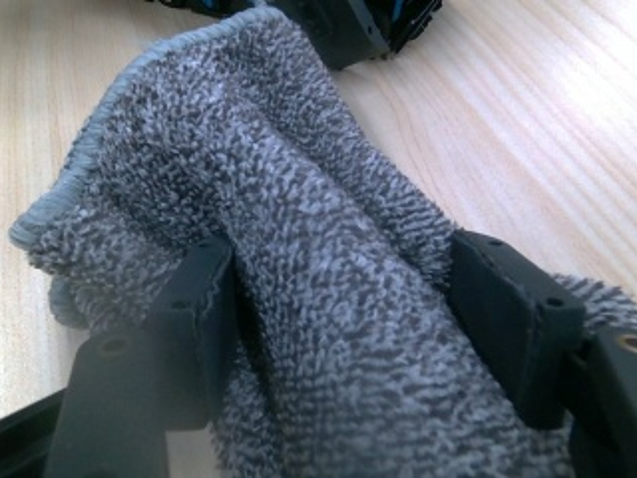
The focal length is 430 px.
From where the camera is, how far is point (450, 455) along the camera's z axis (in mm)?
64

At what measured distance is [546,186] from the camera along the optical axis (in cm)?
13.8

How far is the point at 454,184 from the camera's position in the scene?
0.138m

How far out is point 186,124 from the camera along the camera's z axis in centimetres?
9.2

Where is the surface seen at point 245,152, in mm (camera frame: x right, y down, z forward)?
(-15, -18, 90)

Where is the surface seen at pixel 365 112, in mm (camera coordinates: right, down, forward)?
(17, -45, 155)

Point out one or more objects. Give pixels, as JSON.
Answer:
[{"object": "cloth", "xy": [285, 150]}]

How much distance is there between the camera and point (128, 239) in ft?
0.308

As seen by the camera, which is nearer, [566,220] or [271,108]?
[271,108]

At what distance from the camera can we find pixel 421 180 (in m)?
0.139

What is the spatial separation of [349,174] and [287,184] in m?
0.017

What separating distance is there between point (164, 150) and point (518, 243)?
0.100 meters

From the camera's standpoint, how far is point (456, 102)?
157 millimetres

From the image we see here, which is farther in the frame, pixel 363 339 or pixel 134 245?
pixel 134 245

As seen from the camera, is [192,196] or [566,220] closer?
[192,196]

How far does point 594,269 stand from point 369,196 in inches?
2.90

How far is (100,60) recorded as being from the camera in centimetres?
17.4

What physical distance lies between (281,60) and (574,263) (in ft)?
0.319
